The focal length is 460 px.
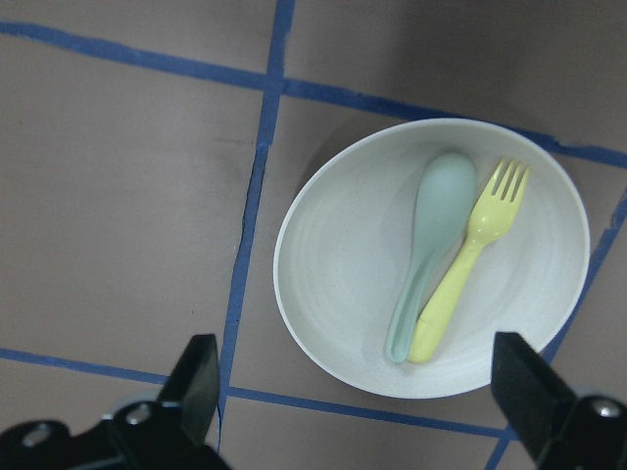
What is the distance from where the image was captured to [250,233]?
0.301 metres

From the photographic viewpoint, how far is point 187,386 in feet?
0.369

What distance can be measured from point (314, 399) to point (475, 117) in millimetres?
238

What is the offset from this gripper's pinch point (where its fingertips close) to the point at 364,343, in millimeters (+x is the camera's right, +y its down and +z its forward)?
(20, 41, 172)

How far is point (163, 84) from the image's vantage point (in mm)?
263

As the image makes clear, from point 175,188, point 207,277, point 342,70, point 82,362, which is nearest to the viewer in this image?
point 342,70

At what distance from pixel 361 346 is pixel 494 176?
0.148 metres

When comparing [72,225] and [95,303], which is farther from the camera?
[95,303]

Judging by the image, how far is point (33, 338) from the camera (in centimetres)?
33.3

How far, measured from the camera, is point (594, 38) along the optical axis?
0.255 meters

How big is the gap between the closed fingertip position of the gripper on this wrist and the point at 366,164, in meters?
0.150

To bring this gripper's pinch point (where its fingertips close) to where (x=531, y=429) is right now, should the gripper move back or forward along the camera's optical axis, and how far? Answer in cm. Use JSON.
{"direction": "back", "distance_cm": 4.2}

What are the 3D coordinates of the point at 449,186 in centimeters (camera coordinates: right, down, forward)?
(7.8, -2.9, 27.9)

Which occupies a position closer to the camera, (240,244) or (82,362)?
(240,244)

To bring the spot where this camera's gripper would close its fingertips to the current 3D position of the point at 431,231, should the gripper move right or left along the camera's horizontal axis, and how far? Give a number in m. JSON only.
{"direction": "right", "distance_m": 0.059}

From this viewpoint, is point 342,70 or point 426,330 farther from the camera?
point 426,330

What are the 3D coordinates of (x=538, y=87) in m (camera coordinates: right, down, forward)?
(0.126, -0.085, 0.266)

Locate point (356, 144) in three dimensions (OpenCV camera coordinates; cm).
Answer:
(1.9, -5.0, 25.7)

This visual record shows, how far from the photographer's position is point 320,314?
12.70 inches

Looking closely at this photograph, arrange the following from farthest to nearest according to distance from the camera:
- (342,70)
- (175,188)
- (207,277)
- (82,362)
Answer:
(82,362)
(207,277)
(175,188)
(342,70)

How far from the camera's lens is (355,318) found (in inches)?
12.93

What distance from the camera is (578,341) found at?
34.0 cm

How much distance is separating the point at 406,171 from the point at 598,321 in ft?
0.614

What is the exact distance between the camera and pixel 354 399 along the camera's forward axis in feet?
1.179

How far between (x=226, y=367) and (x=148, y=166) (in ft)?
0.523

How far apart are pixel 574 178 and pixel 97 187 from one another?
30.1 cm

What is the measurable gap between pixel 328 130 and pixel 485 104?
94mm
